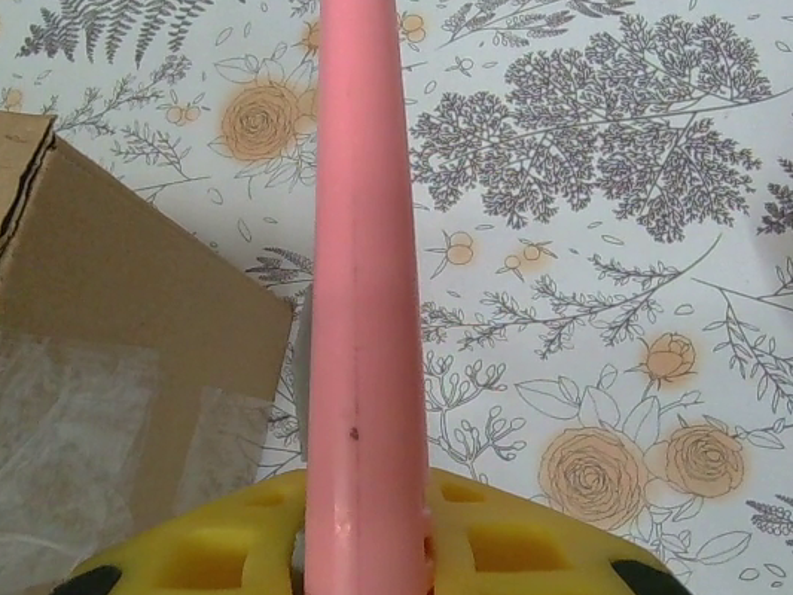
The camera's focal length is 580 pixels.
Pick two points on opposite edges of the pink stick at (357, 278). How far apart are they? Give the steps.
Physical size ≈ 1.2 cm
Edge pixels: (316, 278), (415, 278)
Size in the image = 415 − 316 = 99 px
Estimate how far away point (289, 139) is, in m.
0.29
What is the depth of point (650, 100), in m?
0.25
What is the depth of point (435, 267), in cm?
25.6
